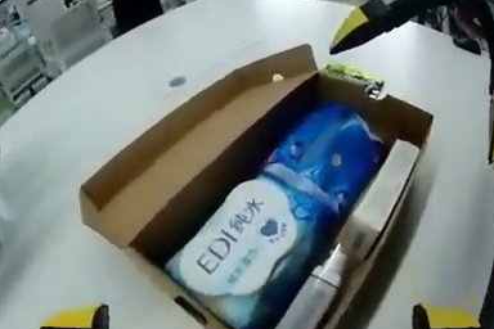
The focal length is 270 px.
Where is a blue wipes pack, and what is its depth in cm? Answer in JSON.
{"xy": [247, 264], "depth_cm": 20.4}
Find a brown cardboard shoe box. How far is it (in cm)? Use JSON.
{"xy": [156, 216], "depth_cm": 20.7}
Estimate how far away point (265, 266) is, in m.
0.201
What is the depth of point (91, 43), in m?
1.666
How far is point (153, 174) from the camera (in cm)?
33.1
